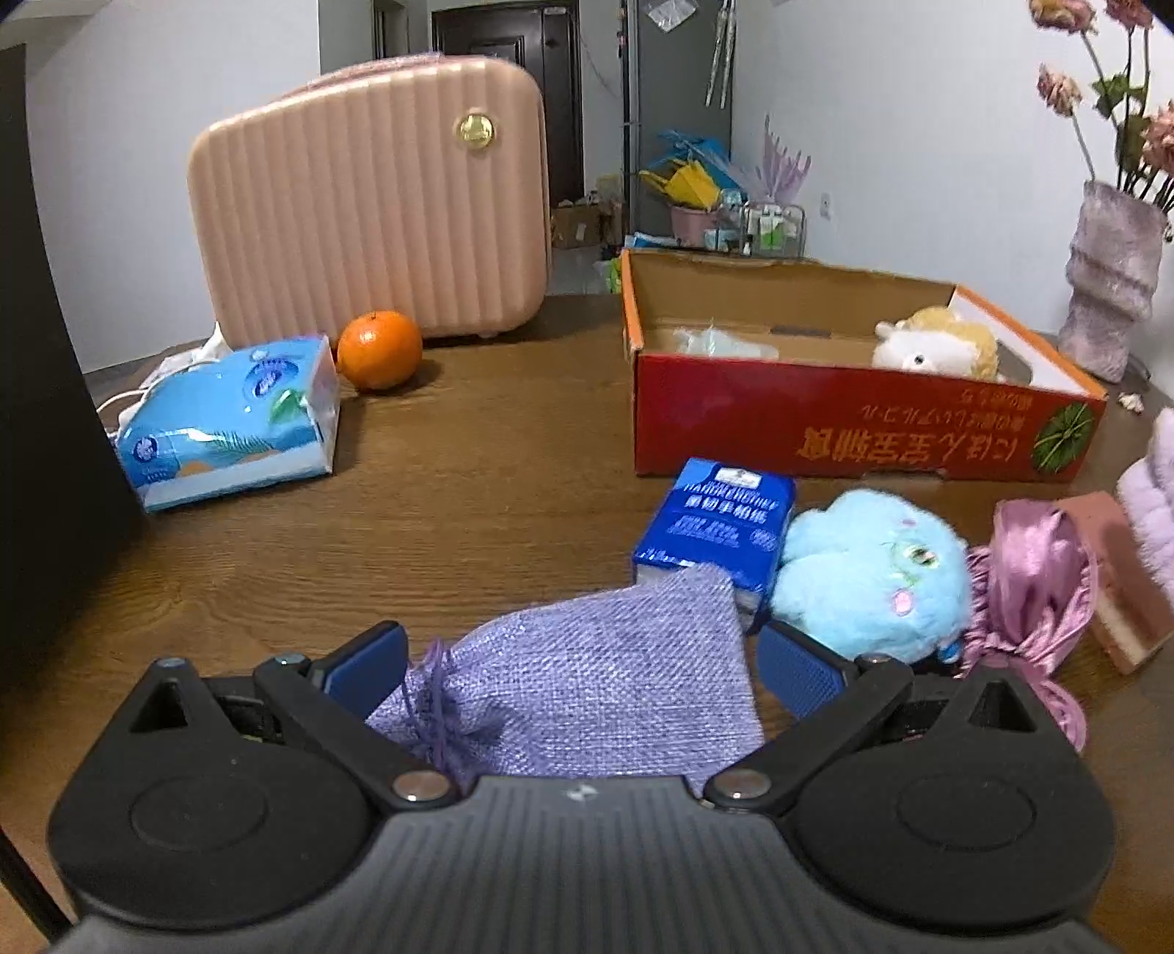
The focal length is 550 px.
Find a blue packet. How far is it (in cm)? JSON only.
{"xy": [715, 525], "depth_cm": 21.6}
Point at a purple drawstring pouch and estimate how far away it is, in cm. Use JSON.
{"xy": [602, 675], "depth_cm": 14.4}
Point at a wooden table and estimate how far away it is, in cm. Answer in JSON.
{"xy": [455, 514], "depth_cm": 26.8}
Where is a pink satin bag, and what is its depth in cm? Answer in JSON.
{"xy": [1027, 580], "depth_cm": 14.0}
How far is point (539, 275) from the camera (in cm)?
41.5
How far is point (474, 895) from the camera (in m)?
0.041
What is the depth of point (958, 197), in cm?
89.6
